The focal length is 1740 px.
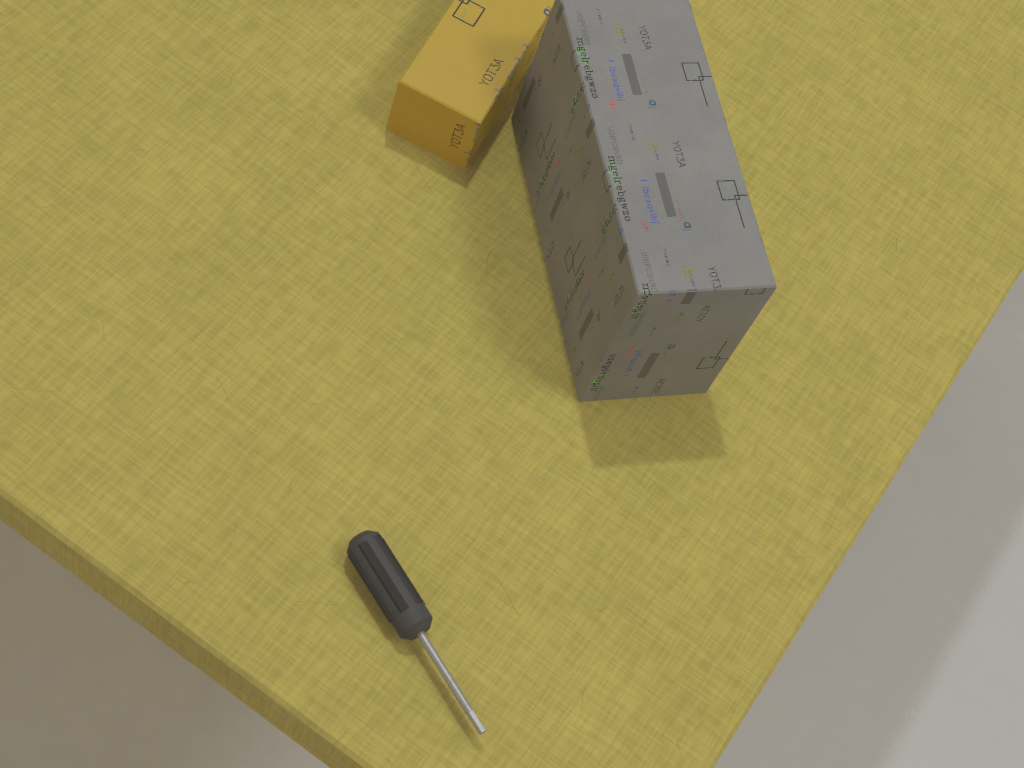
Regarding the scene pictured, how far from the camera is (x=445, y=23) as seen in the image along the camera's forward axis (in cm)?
85.1

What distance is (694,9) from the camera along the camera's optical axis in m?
0.95

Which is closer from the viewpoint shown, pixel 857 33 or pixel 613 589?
pixel 613 589

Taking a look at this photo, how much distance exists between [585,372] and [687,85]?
138 mm

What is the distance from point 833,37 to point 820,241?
140 mm

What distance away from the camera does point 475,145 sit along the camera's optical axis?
85.0 centimetres

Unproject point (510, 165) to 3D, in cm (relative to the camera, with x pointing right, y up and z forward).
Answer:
(-0.1, 10.9, 86.7)

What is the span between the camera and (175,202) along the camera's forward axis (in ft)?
2.66

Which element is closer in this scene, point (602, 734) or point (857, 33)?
point (602, 734)

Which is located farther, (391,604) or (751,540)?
(751,540)

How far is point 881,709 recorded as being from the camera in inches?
58.26

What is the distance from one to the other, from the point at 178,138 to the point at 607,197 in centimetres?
21.7

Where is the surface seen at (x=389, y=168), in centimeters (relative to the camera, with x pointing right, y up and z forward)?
(-6.0, 10.5, 85.0)

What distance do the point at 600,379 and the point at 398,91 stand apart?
0.565ft

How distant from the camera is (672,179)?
2.496 ft

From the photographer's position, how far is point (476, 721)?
2.337 feet

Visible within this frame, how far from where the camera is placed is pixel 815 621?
150.6 centimetres

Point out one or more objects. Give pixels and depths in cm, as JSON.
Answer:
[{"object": "box", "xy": [638, 199], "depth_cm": 75.1}]
